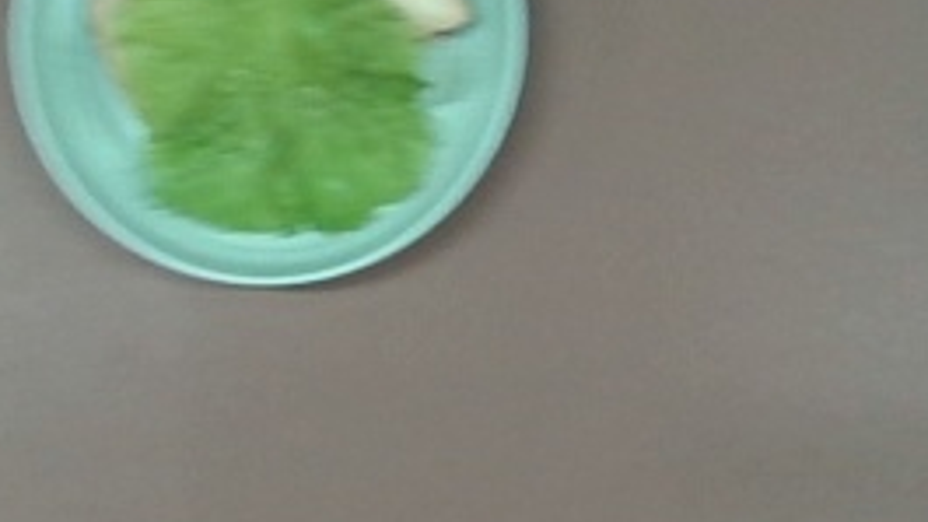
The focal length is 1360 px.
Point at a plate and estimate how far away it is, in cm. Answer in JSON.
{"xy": [85, 134], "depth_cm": 54.7}
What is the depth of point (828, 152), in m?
0.548
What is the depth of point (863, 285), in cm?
54.7
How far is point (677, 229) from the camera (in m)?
0.550
